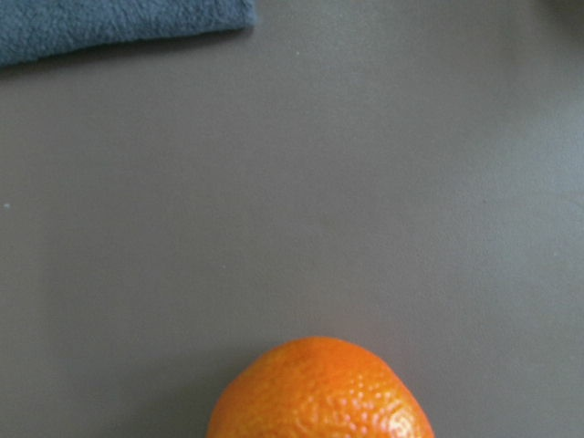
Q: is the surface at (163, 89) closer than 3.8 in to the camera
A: No.
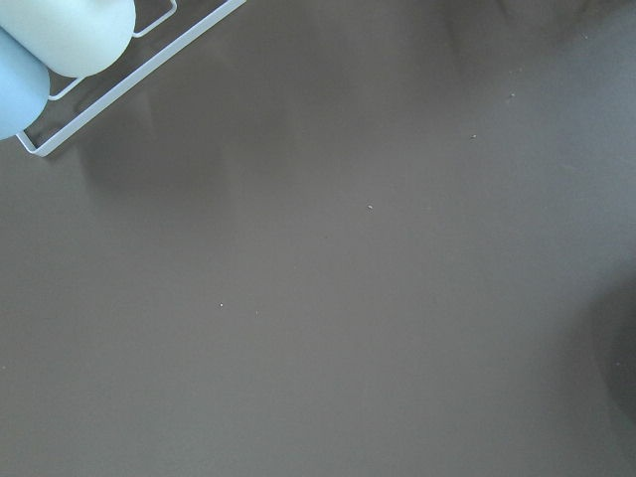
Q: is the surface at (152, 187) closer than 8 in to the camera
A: No.
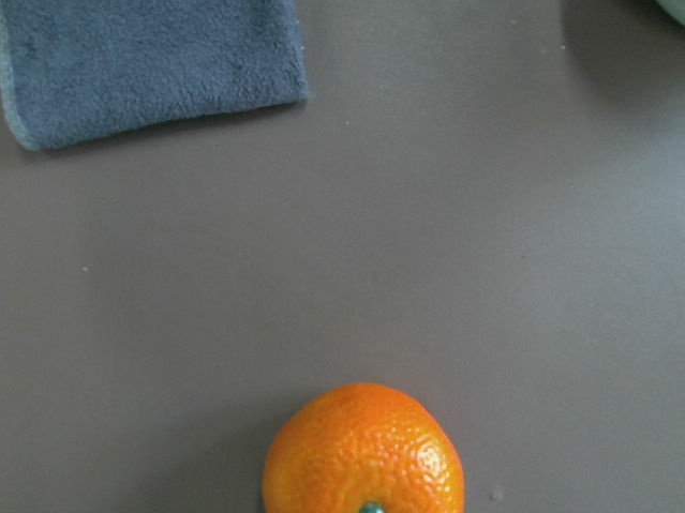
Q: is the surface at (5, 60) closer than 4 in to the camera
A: No.
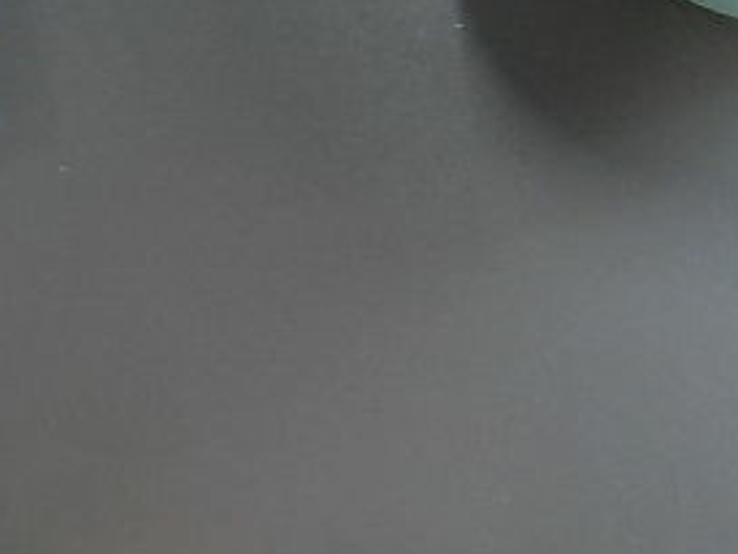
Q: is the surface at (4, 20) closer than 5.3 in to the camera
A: No.
